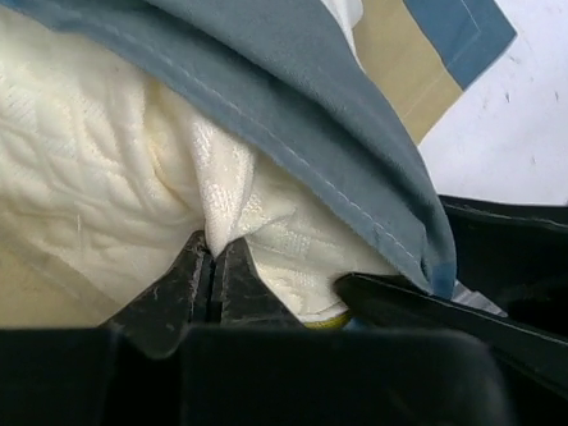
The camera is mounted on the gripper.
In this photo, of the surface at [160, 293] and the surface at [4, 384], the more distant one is the surface at [160, 293].
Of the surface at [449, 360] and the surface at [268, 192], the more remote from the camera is the surface at [268, 192].
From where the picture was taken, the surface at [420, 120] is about 31.6 cm away.
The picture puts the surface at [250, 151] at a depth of 14.7 cm.
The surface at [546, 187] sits 39.0 cm from the camera.
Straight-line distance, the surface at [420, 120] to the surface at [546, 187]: 14.1 cm.
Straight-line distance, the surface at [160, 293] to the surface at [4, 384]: 6.5 cm.
